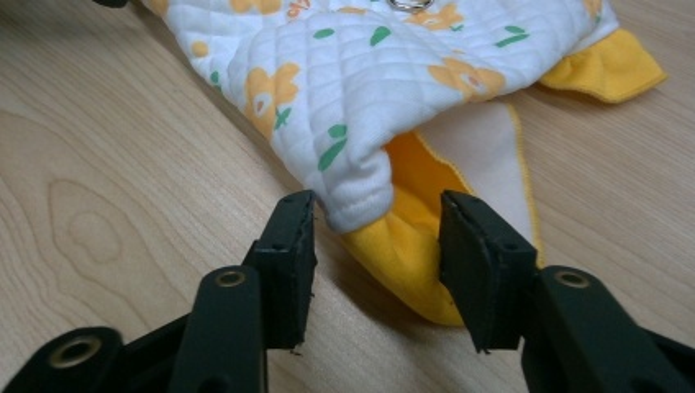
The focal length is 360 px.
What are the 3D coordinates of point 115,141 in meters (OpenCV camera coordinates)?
(-0.093, -0.022, 0.143)

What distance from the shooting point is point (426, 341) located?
0.352 ft

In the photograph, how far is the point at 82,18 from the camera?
183mm

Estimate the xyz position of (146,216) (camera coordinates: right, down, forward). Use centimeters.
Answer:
(-7.1, 0.7, 12.6)

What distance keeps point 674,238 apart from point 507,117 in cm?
7.3

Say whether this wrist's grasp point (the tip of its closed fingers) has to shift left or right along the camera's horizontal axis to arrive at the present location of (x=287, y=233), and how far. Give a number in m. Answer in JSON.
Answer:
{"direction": "left", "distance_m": 0.021}

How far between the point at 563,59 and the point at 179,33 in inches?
6.73

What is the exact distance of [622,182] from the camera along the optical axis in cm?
14.1

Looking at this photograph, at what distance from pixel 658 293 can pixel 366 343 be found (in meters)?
0.099

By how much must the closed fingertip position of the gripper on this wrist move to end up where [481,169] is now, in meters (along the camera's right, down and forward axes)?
(0.038, -0.016, 0.012)

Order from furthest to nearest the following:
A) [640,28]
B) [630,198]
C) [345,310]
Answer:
[640,28] → [630,198] → [345,310]

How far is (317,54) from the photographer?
0.116 meters

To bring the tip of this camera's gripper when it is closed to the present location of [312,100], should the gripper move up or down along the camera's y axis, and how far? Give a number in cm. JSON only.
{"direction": "up", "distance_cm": 3.4}

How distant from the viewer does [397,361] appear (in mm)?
104

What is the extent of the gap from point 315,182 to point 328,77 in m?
0.034

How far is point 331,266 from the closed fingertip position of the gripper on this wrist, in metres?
0.023

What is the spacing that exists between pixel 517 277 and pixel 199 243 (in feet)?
0.324

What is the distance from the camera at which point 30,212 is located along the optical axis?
12.5 centimetres

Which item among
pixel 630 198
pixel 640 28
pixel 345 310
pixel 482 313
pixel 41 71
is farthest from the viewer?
pixel 640 28

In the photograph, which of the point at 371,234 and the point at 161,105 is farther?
the point at 161,105

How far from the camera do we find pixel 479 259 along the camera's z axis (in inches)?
2.85

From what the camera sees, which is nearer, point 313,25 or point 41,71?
point 313,25

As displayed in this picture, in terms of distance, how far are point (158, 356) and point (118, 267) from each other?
6.8 cm

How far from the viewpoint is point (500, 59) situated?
0.457 feet

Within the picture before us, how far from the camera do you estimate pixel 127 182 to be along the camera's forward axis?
0.133 m

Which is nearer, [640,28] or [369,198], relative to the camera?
[369,198]

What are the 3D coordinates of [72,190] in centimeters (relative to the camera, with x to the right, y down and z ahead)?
(-10.1, -0.2, 13.0)
